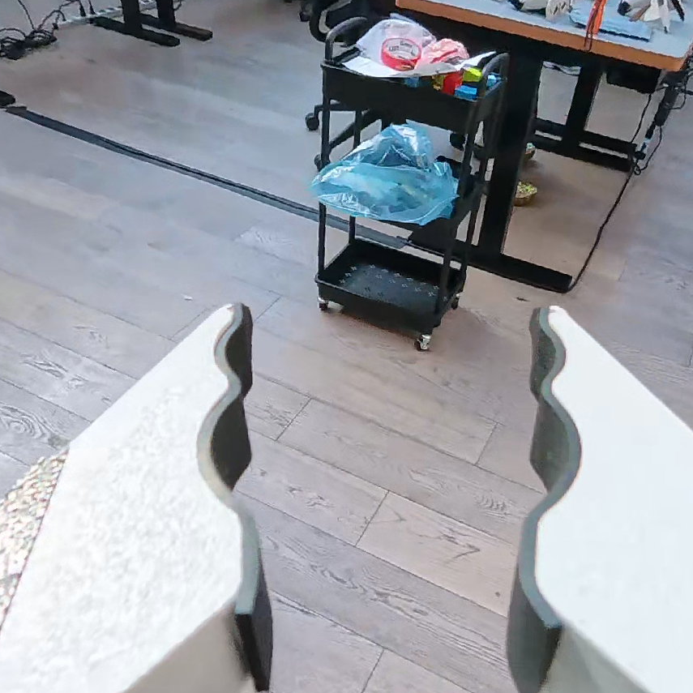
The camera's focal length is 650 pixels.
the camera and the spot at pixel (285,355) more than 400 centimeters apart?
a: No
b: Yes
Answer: a
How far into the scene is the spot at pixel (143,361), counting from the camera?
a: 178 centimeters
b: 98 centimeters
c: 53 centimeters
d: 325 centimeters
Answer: a
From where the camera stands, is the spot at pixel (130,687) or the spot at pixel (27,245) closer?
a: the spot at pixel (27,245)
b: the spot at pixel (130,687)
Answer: b
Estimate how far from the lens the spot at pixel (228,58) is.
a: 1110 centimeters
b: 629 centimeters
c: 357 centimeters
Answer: c
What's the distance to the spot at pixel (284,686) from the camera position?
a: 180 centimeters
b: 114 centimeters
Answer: b
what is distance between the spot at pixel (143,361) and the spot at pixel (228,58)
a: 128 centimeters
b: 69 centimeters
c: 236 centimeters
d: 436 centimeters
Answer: c
